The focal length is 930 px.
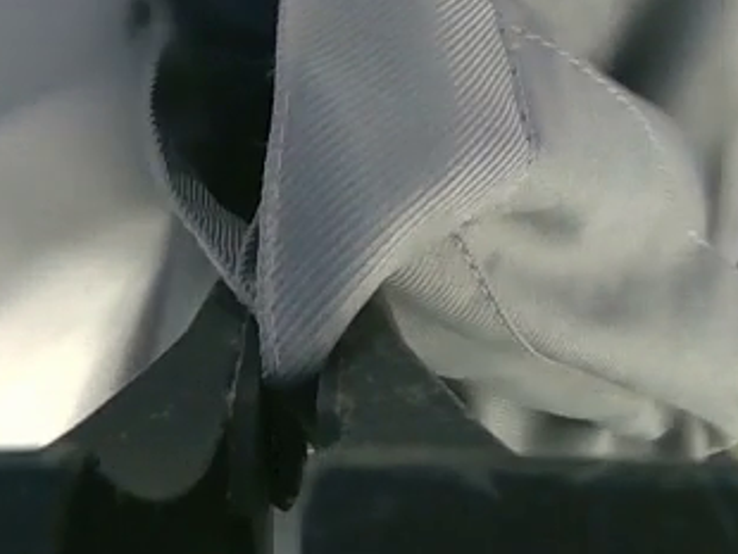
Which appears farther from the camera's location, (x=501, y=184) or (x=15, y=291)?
(x=15, y=291)

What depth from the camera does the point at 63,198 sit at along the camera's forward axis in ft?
0.59

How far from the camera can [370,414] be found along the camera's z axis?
0.09 metres

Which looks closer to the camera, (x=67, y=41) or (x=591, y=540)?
(x=591, y=540)

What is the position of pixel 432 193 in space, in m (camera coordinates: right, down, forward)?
(0.008, -0.011, 0.124)

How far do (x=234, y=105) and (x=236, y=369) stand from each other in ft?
0.23

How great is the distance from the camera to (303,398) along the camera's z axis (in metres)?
0.11

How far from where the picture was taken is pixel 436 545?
34 mm

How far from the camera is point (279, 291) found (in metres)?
0.11

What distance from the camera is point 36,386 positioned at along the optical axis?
0.666 ft

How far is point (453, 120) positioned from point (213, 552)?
79 mm

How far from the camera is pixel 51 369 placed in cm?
20.4

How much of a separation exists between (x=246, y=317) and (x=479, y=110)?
0.05 m

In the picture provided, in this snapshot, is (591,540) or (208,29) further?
(208,29)

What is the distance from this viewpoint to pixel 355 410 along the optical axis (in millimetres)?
88

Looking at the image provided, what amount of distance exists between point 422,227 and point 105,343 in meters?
0.12

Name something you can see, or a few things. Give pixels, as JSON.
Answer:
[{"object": "grey skirt", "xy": [532, 67]}]

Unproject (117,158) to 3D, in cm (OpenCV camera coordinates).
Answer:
(-5.1, -2.4, 18.5)
